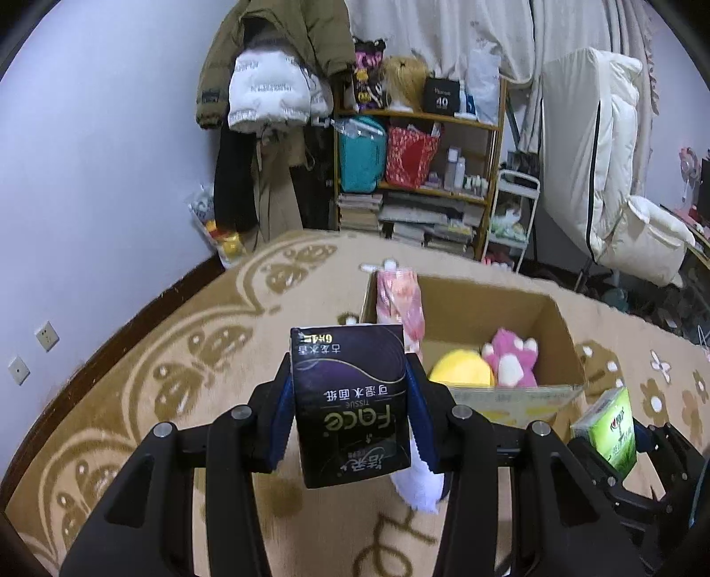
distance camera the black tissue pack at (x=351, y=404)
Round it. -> 9cm.
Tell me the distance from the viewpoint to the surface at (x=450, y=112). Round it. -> 86cm.
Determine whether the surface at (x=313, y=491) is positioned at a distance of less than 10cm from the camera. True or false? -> False.
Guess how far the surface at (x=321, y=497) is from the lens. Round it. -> 21cm.
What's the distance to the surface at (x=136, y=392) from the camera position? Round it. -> 28cm.
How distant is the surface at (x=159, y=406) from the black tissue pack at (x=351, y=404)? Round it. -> 33cm.
